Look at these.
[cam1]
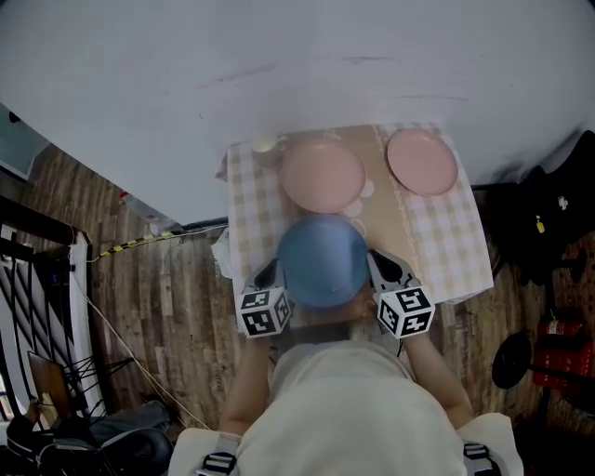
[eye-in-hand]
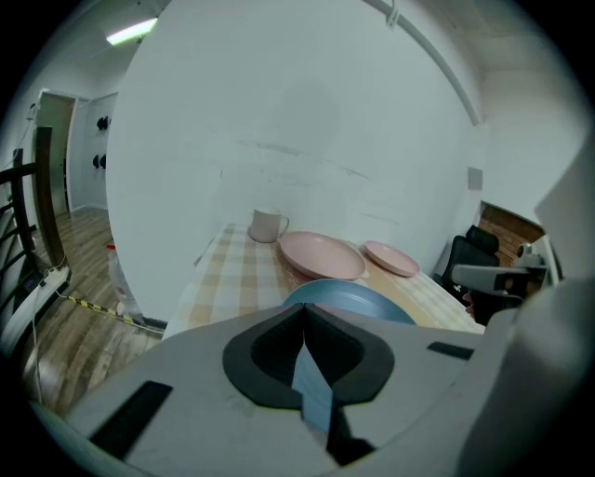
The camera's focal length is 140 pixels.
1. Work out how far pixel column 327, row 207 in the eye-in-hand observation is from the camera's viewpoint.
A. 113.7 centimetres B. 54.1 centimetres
B
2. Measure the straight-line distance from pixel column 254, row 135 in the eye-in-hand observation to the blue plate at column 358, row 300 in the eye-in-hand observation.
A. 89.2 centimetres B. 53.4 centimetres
B
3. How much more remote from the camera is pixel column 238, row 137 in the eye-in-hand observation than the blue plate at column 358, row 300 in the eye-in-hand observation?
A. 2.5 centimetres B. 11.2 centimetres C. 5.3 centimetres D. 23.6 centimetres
B
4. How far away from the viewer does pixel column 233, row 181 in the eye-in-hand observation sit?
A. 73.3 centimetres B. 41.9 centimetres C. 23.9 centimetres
B
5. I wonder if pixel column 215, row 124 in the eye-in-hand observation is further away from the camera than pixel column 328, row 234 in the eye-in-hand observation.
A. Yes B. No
B
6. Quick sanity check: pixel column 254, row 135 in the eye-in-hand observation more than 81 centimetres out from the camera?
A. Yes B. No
B
